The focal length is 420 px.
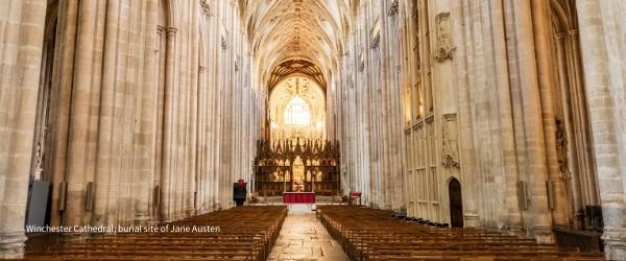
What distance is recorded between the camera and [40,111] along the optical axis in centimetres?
1714

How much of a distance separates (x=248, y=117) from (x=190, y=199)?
71.0ft

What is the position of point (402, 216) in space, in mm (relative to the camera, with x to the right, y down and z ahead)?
(3879, 3743, 18250)

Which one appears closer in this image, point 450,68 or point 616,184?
point 616,184

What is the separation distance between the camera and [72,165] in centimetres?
986

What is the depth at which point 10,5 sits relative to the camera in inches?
280

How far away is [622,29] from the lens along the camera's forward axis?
6543 mm

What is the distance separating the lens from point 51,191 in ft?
32.4

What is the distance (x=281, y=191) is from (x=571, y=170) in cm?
3062

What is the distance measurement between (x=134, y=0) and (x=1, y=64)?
5.59 meters

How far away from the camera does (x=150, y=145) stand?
1272 centimetres

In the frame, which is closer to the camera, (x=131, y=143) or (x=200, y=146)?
(x=131, y=143)

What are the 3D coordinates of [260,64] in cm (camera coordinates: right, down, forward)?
(-620, -779, 4938)

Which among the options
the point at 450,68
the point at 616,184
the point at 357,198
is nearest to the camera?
the point at 616,184

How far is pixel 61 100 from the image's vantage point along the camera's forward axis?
10.2 m

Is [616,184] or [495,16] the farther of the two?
[495,16]

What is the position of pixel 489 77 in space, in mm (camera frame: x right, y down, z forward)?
(4868, -1450, 11555)

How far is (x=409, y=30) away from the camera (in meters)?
17.9

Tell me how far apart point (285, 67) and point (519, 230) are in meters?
53.6

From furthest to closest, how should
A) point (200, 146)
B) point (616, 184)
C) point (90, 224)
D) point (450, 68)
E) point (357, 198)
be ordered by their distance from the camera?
point (357, 198) → point (200, 146) → point (450, 68) → point (90, 224) → point (616, 184)

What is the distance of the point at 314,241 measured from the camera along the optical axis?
43.5ft

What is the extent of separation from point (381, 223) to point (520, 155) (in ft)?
14.4

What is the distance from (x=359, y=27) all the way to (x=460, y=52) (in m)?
19.4
